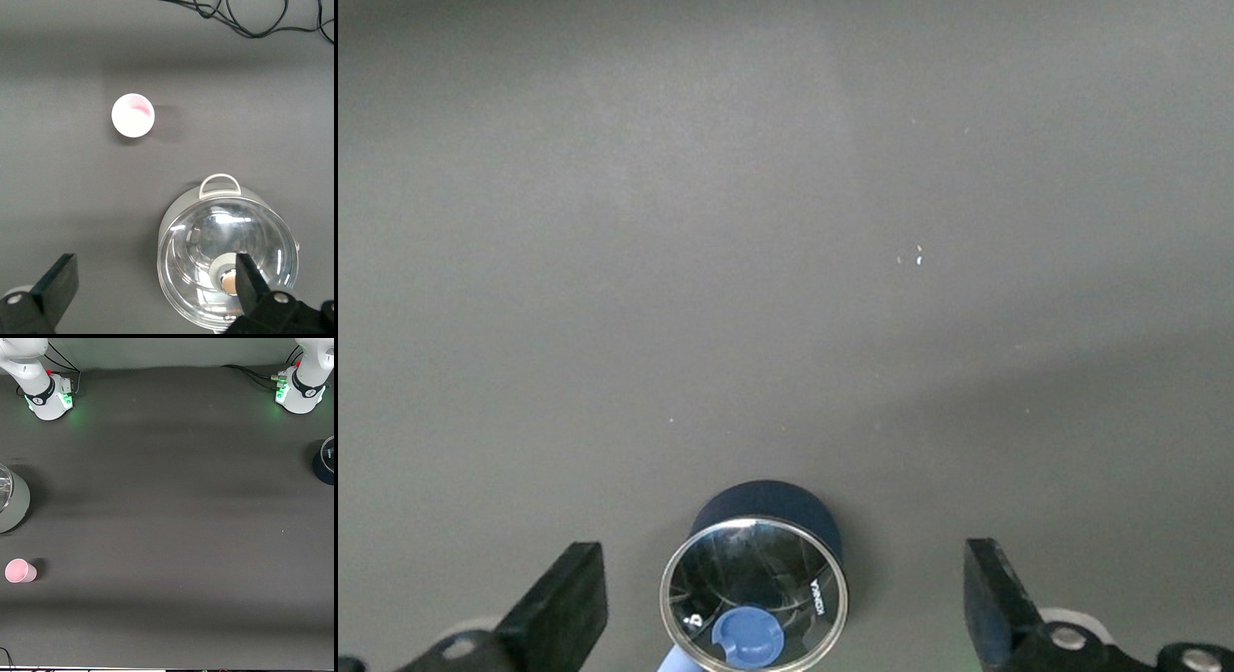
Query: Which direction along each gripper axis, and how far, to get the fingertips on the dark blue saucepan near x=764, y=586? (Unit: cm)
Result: left by 4.5, down by 19.1, forward by 38.0
